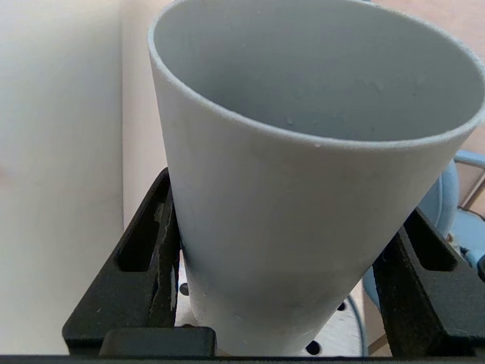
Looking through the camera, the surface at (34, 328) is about 6.0 inches away.
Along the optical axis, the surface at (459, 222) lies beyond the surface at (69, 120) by 33.8 inches.
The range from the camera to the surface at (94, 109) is 4.5 inches.
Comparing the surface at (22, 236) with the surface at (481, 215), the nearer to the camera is the surface at (22, 236).
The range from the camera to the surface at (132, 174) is 5.7 inches.
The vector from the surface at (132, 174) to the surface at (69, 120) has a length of 1.5 inches.
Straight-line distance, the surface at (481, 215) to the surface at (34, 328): 49.4 inches.
